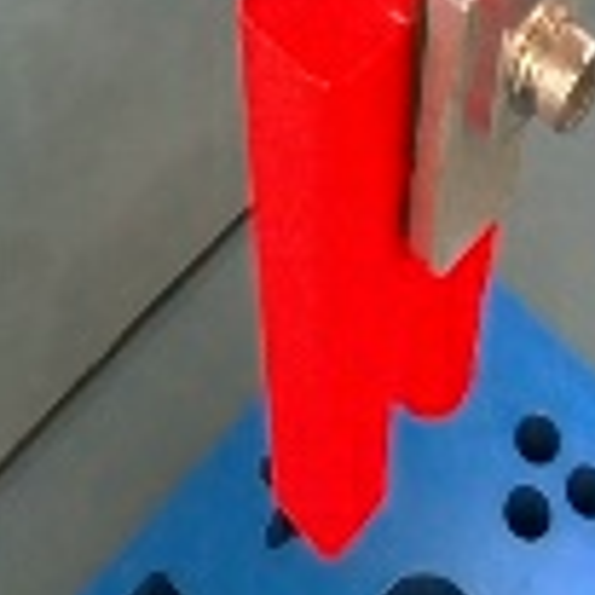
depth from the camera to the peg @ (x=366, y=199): 13.3cm
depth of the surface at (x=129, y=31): 45.7cm
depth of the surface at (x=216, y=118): 48.4cm
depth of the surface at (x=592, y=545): 34.7cm
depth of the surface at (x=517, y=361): 39.0cm
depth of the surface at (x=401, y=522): 35.9cm
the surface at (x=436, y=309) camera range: 18.2cm
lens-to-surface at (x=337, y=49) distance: 12.0cm
